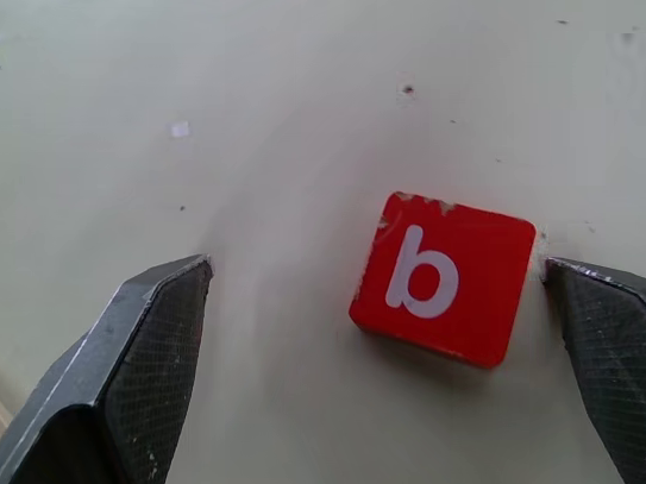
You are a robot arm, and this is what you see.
**Question:** Roughly how far is point (372,352) from point (265,148) in the actual scene? Use a full sentence.
**Answer:** The straight-line distance between point (372,352) and point (265,148) is 60mm.

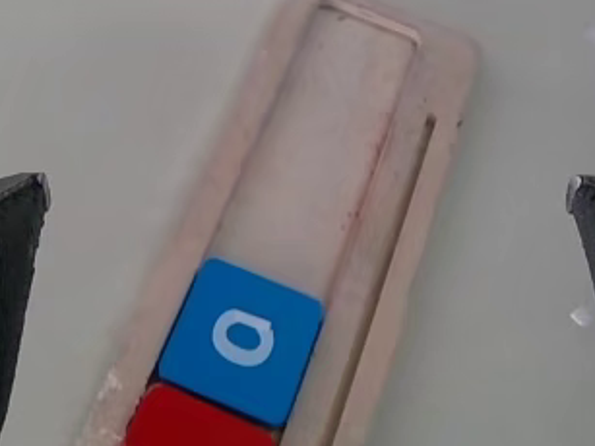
**Question:** Roughly how far is point (293,369) from point (475,400) in the actual scene? Use a full sentence.
**Answer:** The straight-line distance between point (293,369) and point (475,400) is 47mm.

